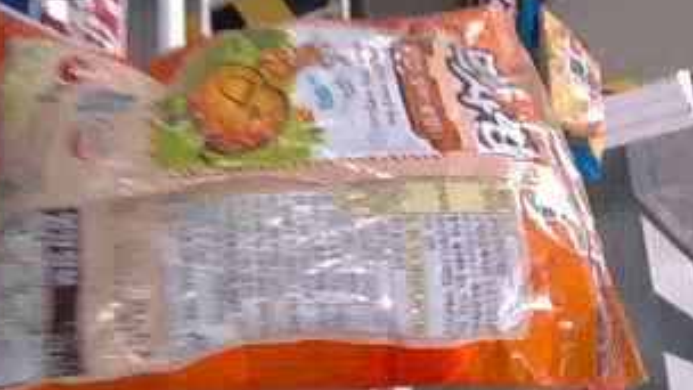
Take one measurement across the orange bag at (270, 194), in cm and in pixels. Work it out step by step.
Real size: about 12.7 cm
Edges: (253, 28), (290, 389)
Size in pixels = sqrt((290 - 253)^2 + (389 - 28)^2) = 363 px
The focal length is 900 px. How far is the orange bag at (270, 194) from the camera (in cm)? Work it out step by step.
Distance from the camera = focal length * real size / size in pixels = 900 * 12.7 / 363 = 31.5 cm
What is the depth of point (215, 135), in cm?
29.0
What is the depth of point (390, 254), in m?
0.29
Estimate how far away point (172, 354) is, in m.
0.28
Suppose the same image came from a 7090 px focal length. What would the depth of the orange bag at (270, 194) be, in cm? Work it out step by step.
Distance from the camera = focal length * real size / size in pixels = 7090 * 12.7 / 363 = 248.1 cm
